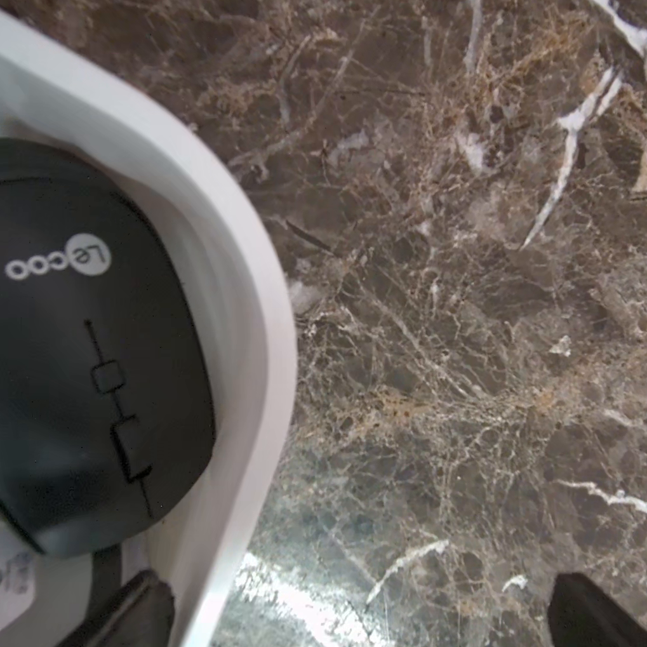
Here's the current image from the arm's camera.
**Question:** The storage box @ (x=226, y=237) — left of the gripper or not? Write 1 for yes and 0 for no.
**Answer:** 1

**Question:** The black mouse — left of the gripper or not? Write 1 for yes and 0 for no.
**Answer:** 1

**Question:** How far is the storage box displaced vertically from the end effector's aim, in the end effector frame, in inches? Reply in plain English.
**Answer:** Should be 2.7 inches up.

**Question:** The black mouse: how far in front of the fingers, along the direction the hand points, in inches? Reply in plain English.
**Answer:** The black mouse is 0.8 inches ahead.

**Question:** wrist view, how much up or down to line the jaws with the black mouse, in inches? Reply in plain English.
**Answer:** I'd say 1.7 inches up.

